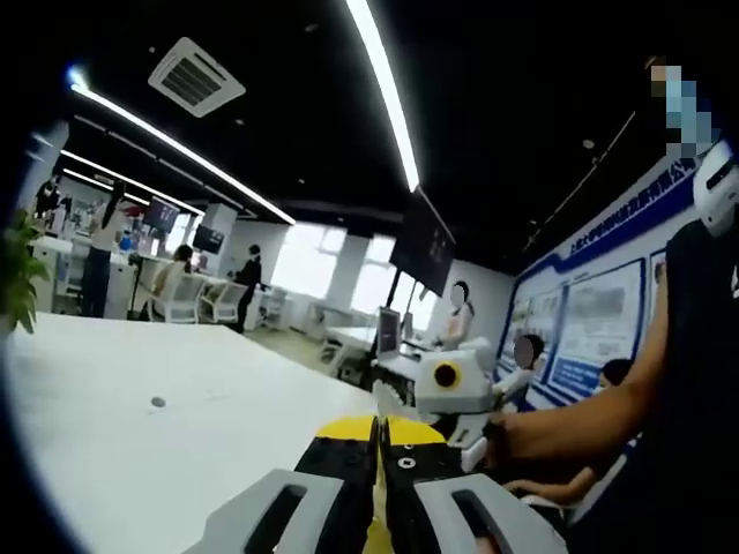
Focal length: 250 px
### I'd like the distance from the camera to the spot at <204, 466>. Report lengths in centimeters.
Roughly 25 cm.

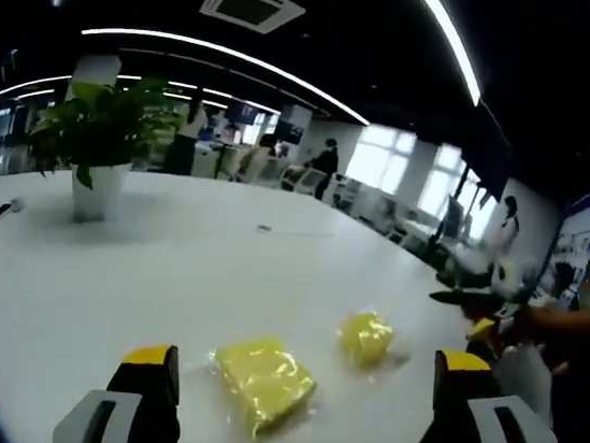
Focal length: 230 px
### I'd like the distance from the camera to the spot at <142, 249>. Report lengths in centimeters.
Roughly 35 cm.

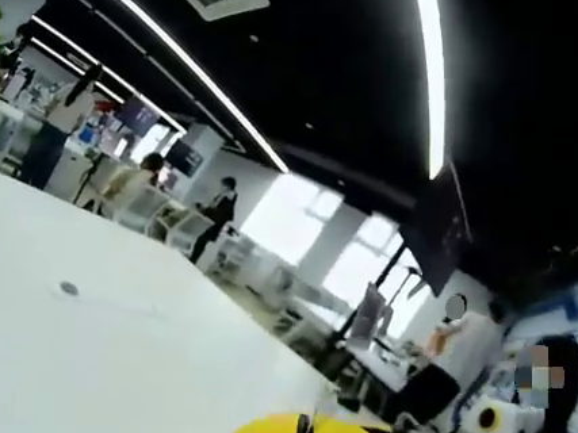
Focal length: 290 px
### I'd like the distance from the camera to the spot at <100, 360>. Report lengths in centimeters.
Roughly 29 cm.

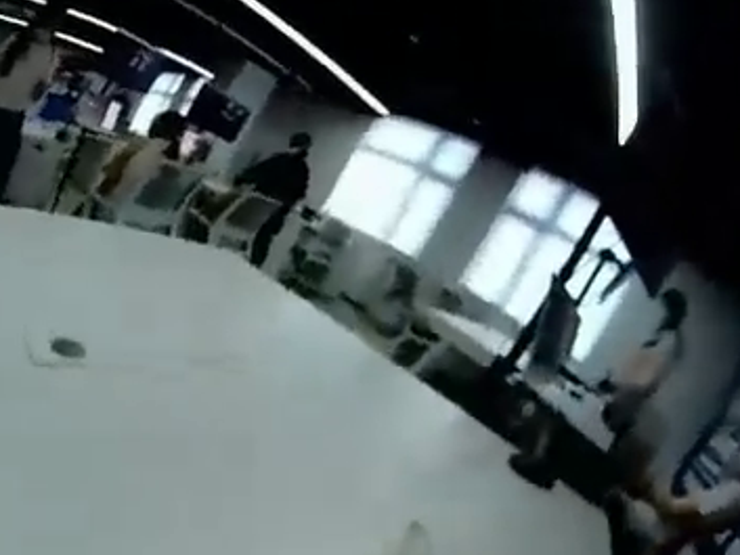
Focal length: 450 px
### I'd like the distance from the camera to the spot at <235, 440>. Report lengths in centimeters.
Roughly 39 cm.

